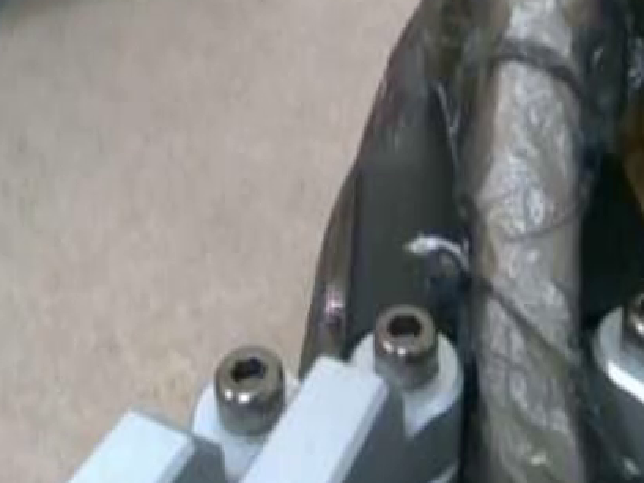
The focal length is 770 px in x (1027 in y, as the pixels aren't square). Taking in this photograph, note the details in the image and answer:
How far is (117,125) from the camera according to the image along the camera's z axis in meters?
0.697

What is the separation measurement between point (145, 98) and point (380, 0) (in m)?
0.240

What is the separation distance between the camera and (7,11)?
2.557 ft

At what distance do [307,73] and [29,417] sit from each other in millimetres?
325

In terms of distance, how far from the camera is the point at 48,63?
740 millimetres

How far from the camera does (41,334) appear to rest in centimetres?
59.5

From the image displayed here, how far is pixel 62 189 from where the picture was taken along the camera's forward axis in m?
0.665

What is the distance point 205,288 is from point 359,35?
253 mm

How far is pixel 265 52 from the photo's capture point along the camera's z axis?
733mm

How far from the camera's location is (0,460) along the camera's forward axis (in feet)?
1.793

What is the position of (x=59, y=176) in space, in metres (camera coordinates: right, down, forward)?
(-0.223, -0.042, 0.671)

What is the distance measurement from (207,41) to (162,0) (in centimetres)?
7.1

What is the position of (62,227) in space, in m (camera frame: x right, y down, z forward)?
(-0.210, -0.010, 0.644)

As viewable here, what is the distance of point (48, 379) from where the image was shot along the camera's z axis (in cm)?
57.5

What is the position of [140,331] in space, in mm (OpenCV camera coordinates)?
(-133, 49, 591)

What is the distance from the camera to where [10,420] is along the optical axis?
22.08 inches
